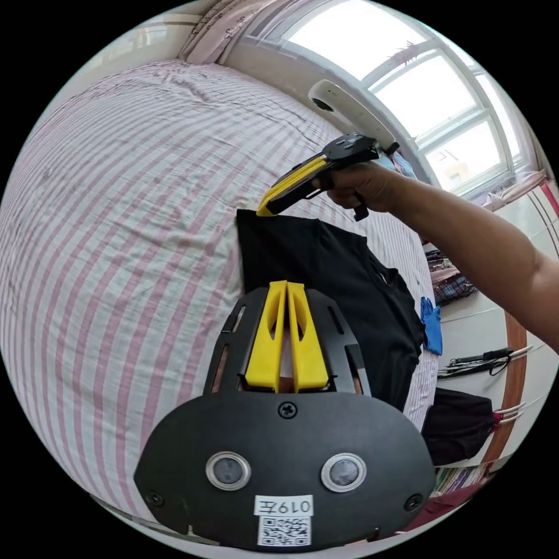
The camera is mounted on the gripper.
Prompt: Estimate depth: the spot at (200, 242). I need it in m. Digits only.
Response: 0.253

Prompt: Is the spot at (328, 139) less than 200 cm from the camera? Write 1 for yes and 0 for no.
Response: 1

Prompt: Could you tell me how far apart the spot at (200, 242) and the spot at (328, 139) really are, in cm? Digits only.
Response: 102.1

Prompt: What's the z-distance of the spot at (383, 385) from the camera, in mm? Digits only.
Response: 370

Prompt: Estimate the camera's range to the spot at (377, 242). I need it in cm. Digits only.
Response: 58.8

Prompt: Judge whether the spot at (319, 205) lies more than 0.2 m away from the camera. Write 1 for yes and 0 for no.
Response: 1

